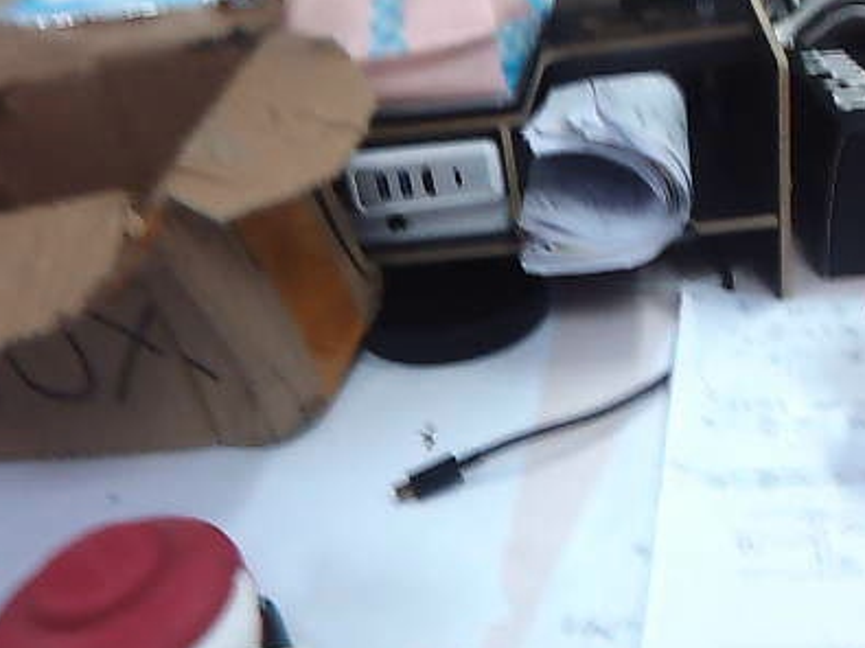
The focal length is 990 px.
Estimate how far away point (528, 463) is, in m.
0.400
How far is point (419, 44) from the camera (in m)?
0.440
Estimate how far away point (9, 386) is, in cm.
42.2
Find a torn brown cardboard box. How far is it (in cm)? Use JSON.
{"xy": [95, 257], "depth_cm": 32.0}
